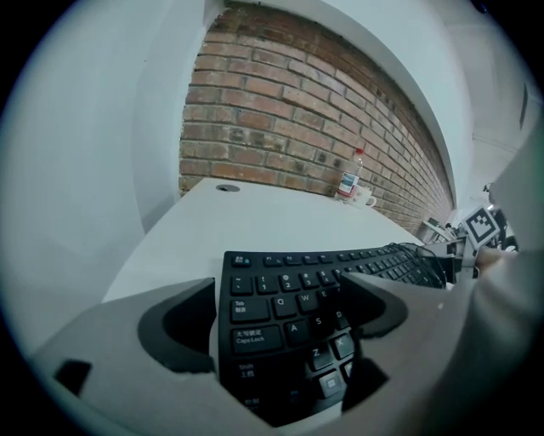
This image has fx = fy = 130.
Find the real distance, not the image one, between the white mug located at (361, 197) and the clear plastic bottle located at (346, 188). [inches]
3.9 inches
